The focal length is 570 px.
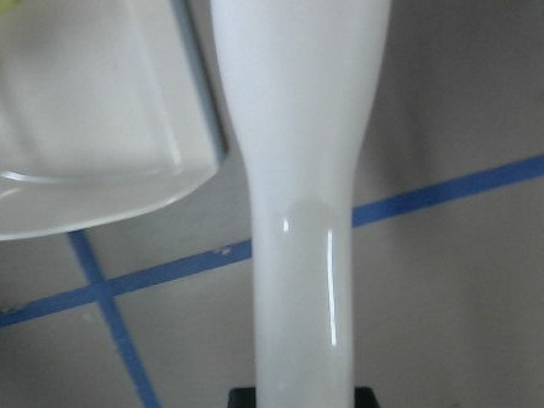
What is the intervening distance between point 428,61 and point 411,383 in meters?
0.167

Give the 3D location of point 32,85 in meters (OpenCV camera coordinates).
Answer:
(-0.110, -0.055, 0.263)

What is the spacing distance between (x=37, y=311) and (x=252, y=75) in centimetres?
23.5

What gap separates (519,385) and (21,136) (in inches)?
11.06

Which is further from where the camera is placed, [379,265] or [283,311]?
[379,265]

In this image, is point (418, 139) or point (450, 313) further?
point (450, 313)

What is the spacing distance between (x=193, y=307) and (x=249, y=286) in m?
0.033

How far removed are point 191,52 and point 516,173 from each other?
156 mm

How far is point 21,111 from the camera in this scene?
0.267m

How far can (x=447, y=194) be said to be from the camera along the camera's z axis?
0.269 meters

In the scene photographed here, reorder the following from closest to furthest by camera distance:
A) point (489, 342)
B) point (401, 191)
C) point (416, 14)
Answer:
point (416, 14) < point (401, 191) < point (489, 342)

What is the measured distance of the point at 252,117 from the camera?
13.0cm

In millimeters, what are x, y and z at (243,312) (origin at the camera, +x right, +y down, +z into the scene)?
(-15, 57, 298)

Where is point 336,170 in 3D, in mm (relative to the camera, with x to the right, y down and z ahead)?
(15, -8, 130)

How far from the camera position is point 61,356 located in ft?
1.038

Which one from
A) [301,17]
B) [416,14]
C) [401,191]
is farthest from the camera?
[401,191]

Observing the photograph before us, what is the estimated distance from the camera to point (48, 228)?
27.5 centimetres

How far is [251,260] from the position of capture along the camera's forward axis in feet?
0.946

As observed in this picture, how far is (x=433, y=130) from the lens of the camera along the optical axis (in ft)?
0.851

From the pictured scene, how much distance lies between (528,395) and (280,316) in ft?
0.746

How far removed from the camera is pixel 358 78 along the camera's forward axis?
12.9 cm

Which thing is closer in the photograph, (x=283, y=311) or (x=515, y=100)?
(x=283, y=311)

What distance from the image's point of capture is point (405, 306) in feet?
0.949
